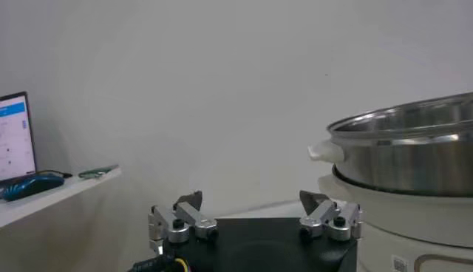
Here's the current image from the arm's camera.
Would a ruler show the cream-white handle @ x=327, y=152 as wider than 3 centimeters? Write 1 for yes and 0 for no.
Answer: 1
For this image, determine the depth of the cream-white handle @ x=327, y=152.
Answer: 357 millimeters, roughly.
